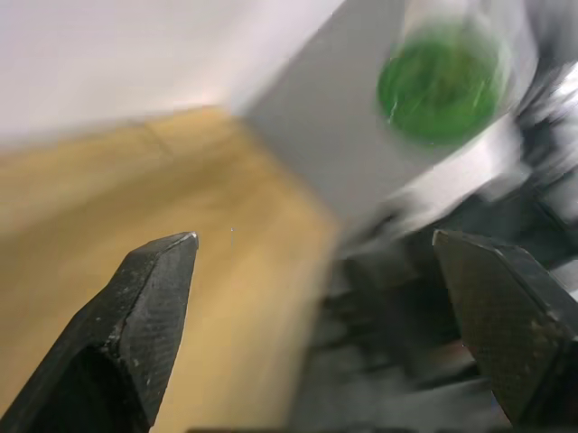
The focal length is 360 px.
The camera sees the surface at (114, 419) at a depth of 2.4 inches.
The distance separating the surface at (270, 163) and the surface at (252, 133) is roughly 6.2 inches.
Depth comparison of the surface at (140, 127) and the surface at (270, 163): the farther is the surface at (270, 163).
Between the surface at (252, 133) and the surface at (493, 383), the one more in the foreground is the surface at (493, 383).
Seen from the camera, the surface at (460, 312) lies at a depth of 3.5 inches.
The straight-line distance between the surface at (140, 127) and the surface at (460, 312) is 16.1 inches.
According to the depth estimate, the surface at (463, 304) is 3.4 inches from the camera.
